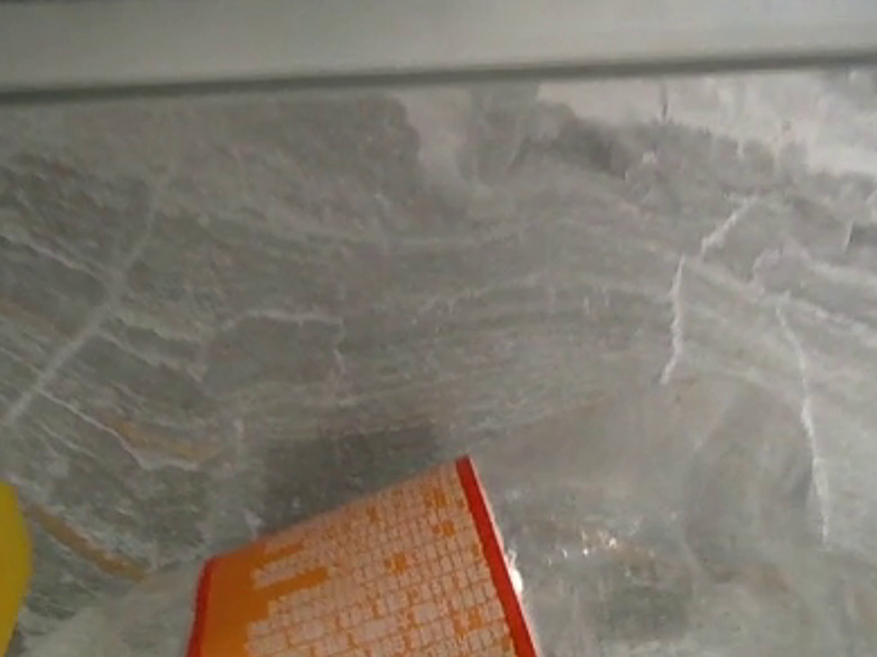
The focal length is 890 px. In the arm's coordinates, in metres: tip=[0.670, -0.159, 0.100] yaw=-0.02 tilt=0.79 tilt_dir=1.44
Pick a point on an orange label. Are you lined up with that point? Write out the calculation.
Orange label: pixel (365, 624)
Going straight down, the gripper lands at: (436, 527)
Gap right in the image ≈ -0.009 m
Gap up in the image ≈ -0.011 m
Image right, in the arm's axes = (cos(yaw), sin(yaw)) = (cos(-0.02), sin(-0.02)) = (1.000, -0.020)
Image up, in the arm's axes = (-sin(yaw), cos(yaw)) = (0.020, 1.000)
Move = gap right × image right + gap up × image up = -0.009 × (1.000, -0.020) + (-0.011) × (0.020, 1.000) = (-0.009, -0.011) m
New position = tip + move = (0.670, -0.159) + (-0.009, -0.011) = (0.661, -0.170) m
Length of the move = √((-0.009)² + (-0.011)²) = 0.014 m
Lined up (within 0.02 m)? 0.014 < 0.02, so yes
